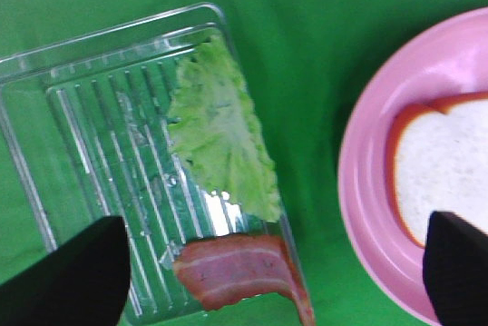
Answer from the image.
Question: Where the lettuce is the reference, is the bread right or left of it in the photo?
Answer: right

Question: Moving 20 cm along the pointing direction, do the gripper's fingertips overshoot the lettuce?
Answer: Yes.

